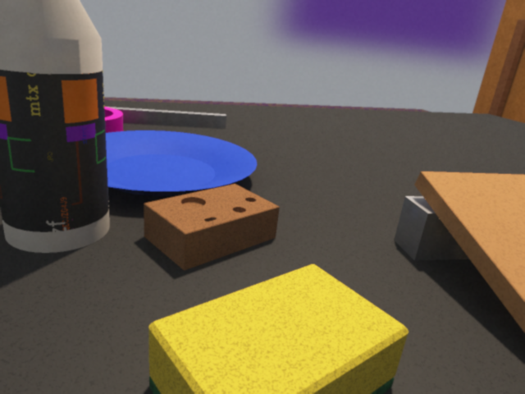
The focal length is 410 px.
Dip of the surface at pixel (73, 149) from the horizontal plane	90 degrees
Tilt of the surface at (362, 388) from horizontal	90 degrees
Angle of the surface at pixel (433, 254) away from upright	0 degrees
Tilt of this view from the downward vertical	68 degrees
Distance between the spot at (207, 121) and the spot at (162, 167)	21.5 cm
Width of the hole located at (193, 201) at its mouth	1.8 cm
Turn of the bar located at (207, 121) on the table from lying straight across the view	11 degrees
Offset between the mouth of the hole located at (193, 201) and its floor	0.4 cm
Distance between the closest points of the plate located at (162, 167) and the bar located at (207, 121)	11.7 cm
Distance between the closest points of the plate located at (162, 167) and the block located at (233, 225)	1.3 cm
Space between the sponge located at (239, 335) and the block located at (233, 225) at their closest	7.1 cm
